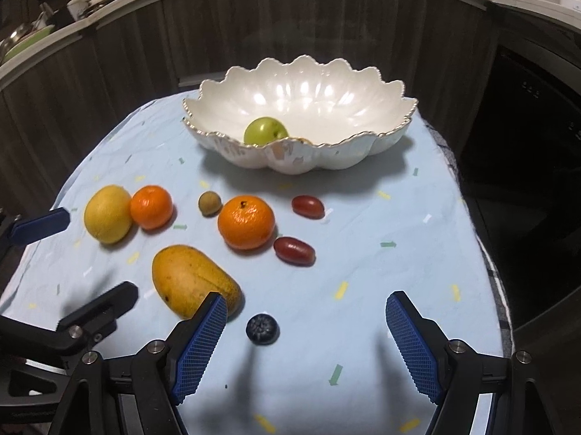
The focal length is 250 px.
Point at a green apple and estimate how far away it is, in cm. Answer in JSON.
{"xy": [261, 131], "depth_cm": 24.0}
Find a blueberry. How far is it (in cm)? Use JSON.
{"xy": [261, 330], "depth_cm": 15.5}
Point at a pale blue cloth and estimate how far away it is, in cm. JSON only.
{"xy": [344, 430], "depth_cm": 12.0}
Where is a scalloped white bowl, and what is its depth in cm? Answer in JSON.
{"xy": [351, 116], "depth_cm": 33.9}
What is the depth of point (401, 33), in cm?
50.1
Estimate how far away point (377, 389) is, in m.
0.14
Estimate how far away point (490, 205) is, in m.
0.57
